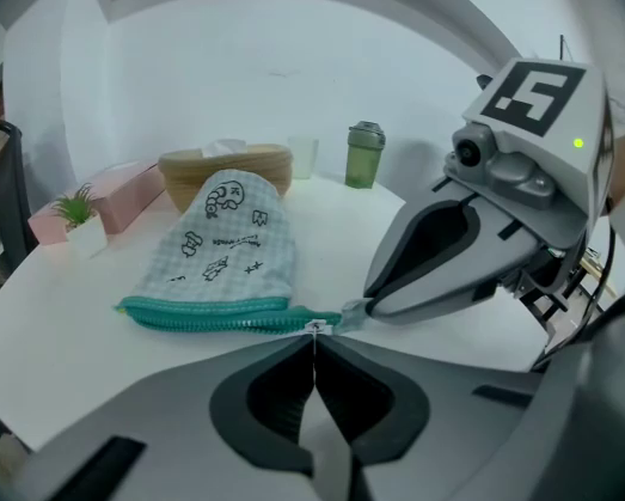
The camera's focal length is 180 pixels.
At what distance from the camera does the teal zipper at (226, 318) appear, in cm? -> 10.9
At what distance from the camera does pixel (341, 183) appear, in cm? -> 44.5
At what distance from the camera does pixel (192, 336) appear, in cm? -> 10.9
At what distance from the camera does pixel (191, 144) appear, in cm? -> 45.6
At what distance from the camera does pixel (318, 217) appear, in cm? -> 28.0
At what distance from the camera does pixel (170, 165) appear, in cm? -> 19.2
